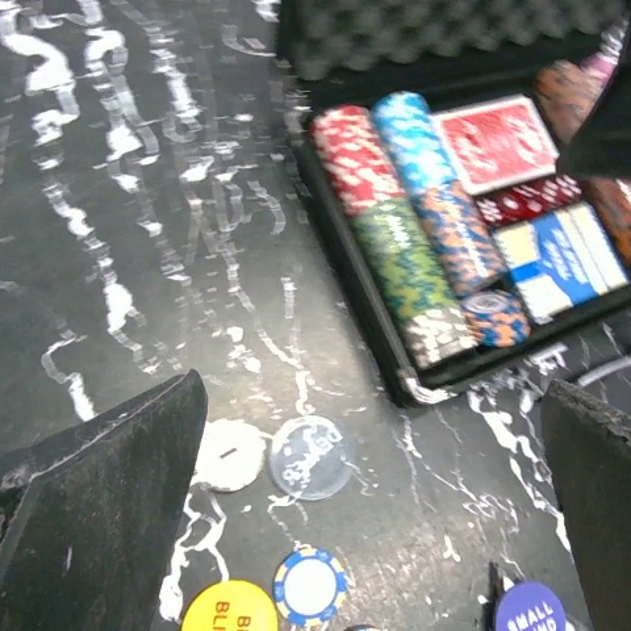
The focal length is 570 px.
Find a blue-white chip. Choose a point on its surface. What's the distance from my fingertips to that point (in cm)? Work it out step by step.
Where the fingertips would meet: pixel (368, 388), depth ≈ 14.9 cm
Blue-white chip: pixel (308, 588), depth ≈ 31.2 cm
Forward = object depth − fingertip depth = 31.2 − 14.9 = 16.3 cm
Right of the fingertips ≈ -3.6 cm
Down from the fingertips ≈ 12.9 cm
Straight-line distance = √(forward² + right² + down²) = √(16.3² + (-3.6)² + 12.9²) = 21.1 cm
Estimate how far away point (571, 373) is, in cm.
40.5
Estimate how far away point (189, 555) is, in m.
0.30
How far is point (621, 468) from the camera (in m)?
0.10
